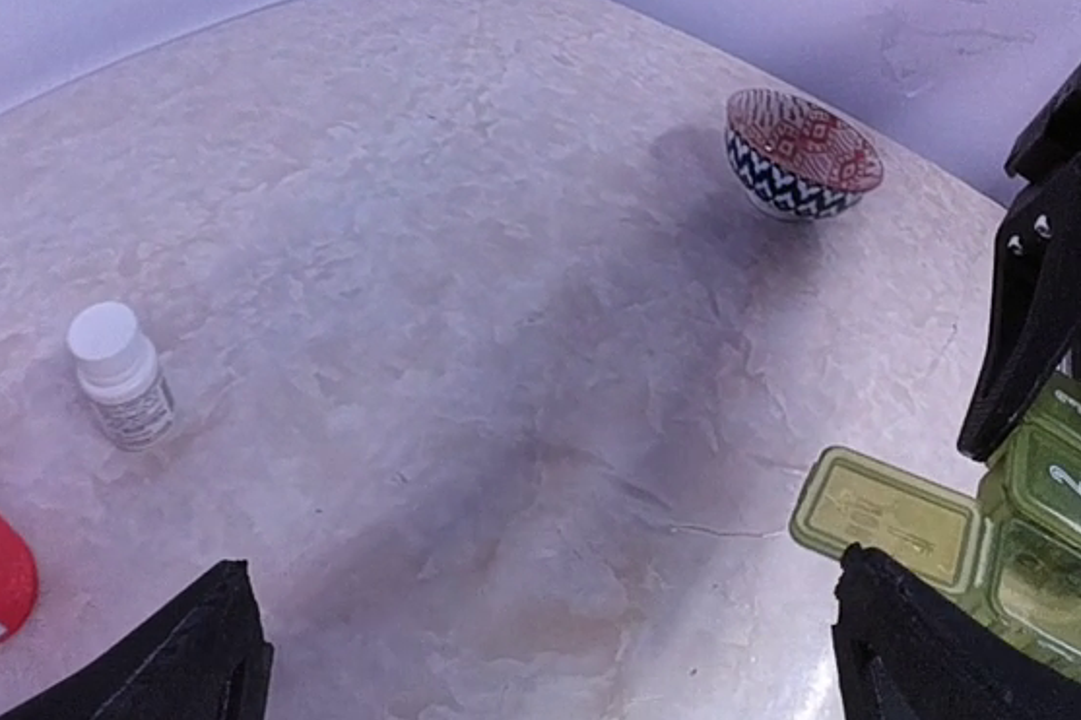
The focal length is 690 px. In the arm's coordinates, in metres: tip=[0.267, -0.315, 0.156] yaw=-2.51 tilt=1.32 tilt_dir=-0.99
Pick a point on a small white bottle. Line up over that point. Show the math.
Small white bottle: at (121, 377)
Spot straight below the gripper: below the image
Offset right in the image ≈ -0.139 m
Offset up in the image ≈ 0.099 m
Image right, in the arm's axes = (cos(yaw), sin(yaw)) = (cos(-2.51), sin(-2.51)) = (-0.807, -0.590)
Image up, in the arm's axes = (-sin(yaw), cos(yaw)) = (0.590, -0.807)
Move = offset right · image right + offset up · image up = -0.139 · (-0.807, -0.590) + 0.099 · (0.590, -0.807) = (0.171, 0.002) m
Goal = tip + move = (0.267, -0.315) + (0.171, 0.002) = (0.438, -0.313) m
Length of the move = √(0.171² + 0.002²) = 0.171 m
Lined up already (within 0.02 m)? 0.171 ≥ 0.02, so no
